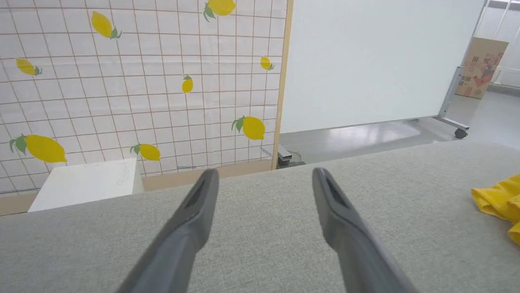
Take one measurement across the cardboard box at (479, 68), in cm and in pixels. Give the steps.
Physical span ≈ 48.2 cm
Opposite edges: (468, 96), (491, 39)
Apparent span = sqrt((491 - 468)^2 + (96 - 39)^2) = 61 px
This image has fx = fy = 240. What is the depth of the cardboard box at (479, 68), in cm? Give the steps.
Depth = focal length * physical span / apparent span = 240 * 48.2 / 61 = 189.6 cm
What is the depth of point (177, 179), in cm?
81.0
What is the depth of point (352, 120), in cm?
117.5
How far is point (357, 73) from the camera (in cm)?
104.4
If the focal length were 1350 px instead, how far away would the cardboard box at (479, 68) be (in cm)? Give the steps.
Depth = focal length * physical span / apparent span = 1350 * 48.2 / 61 = 1066.7 cm
